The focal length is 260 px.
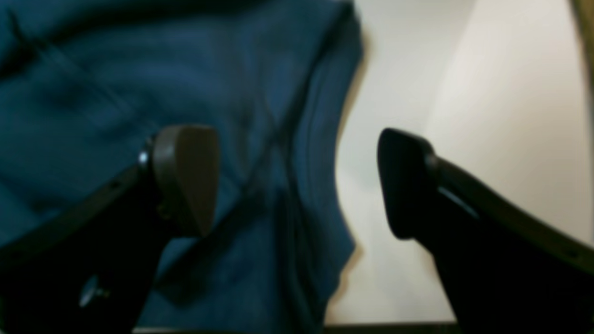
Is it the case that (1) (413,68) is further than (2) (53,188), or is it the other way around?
(1) (413,68)

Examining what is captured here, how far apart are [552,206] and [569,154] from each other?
0.158 feet

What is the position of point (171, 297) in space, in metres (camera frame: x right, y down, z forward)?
(-0.065, 0.068, 0.135)

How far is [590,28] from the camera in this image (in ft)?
0.74

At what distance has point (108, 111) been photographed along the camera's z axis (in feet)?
0.43

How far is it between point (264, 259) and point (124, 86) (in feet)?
0.38

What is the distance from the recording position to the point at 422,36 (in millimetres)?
193

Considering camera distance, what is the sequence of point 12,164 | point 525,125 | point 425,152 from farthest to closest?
point 525,125
point 12,164
point 425,152

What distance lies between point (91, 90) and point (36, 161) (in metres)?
0.04

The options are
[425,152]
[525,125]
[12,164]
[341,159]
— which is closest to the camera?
[425,152]

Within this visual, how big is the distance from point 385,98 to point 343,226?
0.10 meters

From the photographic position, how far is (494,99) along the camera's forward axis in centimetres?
20.1

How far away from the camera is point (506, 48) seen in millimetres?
207

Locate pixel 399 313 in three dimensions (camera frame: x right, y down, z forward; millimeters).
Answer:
(70, 100, 177)

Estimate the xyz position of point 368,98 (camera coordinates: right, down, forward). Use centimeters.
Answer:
(5.0, -4.8, 18.2)

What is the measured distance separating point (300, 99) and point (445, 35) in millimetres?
135

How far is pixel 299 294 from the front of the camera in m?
0.14

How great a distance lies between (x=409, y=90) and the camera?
188 millimetres

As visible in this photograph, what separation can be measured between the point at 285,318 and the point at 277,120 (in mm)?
108

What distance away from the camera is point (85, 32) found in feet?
0.43

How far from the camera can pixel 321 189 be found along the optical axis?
15.8 centimetres

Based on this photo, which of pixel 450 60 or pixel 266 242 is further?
pixel 450 60

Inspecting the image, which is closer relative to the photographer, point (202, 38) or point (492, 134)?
point (202, 38)
